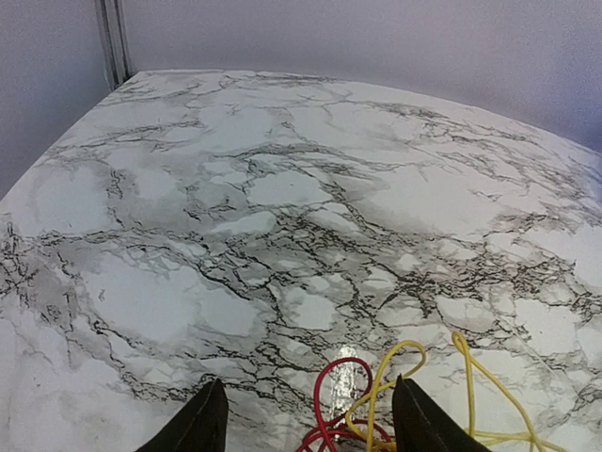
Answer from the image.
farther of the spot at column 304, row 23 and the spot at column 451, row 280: The spot at column 304, row 23
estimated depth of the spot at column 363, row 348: 15 centimeters
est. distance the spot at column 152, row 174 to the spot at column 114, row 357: 15 centimeters
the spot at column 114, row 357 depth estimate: 13 centimeters
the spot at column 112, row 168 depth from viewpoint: 23 centimeters
